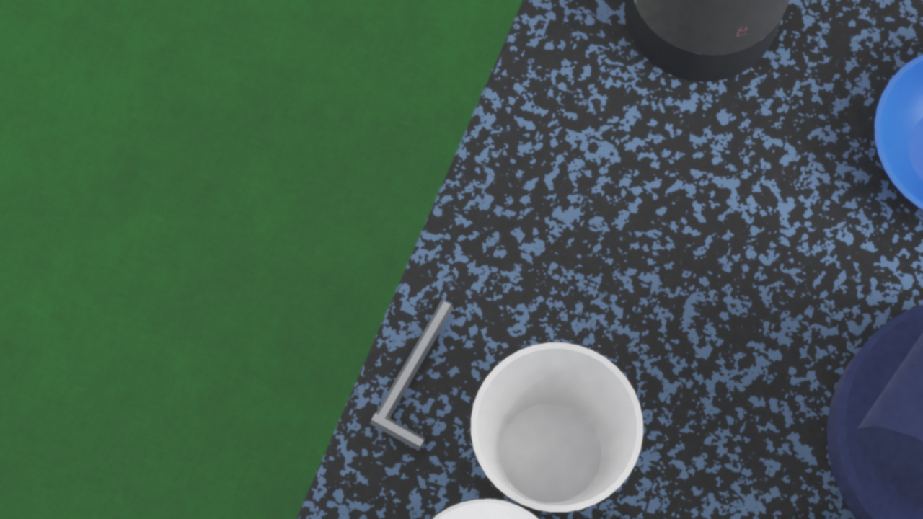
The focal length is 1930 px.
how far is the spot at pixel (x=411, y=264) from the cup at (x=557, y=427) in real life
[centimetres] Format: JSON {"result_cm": 12.0}
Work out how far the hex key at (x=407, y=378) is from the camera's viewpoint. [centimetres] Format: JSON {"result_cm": 103.0}
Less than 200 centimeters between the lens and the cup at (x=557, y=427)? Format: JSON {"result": true}
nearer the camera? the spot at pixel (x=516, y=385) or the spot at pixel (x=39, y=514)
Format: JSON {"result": "spot at pixel (x=516, y=385)"}
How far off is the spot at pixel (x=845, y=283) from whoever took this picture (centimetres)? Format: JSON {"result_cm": 105.1}
